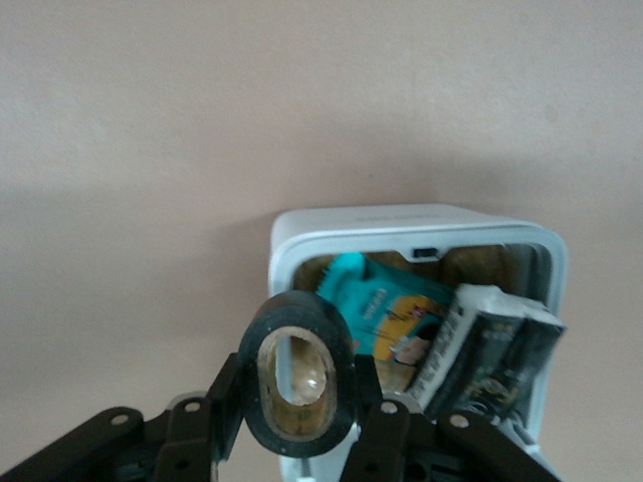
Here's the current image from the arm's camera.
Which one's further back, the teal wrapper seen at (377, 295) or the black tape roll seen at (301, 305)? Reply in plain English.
Comparing how far the teal wrapper seen at (377, 295) and the black tape roll seen at (301, 305) are from the camera, the farther is the teal wrapper.
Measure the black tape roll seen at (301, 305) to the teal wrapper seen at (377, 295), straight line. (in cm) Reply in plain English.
The black tape roll seen at (301, 305) and the teal wrapper seen at (377, 295) are 6.8 cm apart.
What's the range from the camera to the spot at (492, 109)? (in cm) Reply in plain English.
The spot at (492, 109) sits 29.1 cm from the camera.
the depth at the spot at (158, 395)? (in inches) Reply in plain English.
The spot at (158, 395) sits 12.0 in from the camera.
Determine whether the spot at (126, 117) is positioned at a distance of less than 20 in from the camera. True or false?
True.
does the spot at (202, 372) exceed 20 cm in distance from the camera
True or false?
True.
